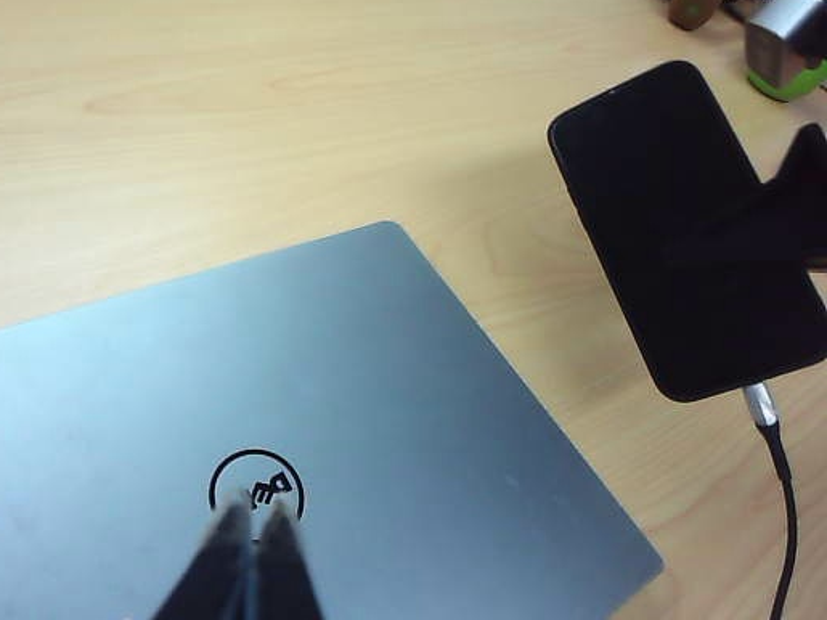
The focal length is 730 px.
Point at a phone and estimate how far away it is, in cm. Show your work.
Position in the image: (651, 155)
Endpoints: (622, 84), (756, 381)
Size in the image = √((756 − 622)² + (381 − 84)²) = 326 px
Physical size ≈ 16.1 cm
Depth = focal length × physical size ÷ size in the image = 730 × 16.1 ÷ 326 = 36.1 cm
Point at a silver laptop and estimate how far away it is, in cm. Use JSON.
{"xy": [32, 471], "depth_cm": 28.0}
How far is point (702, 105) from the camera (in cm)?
36.6
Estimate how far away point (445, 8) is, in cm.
70.1
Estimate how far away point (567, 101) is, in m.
0.649
